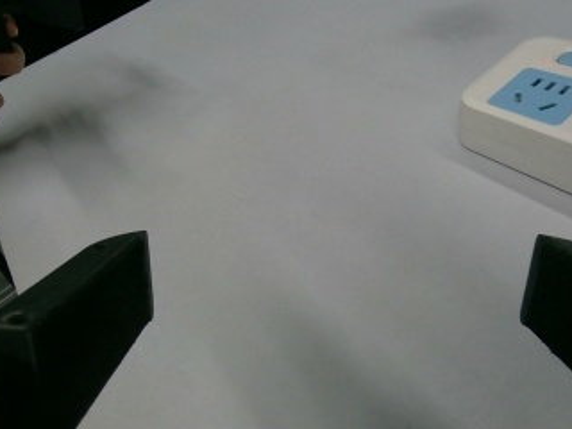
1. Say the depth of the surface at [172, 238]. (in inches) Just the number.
8.9
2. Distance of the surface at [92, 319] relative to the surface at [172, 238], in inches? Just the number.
6.4
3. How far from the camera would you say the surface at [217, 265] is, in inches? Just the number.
8.1
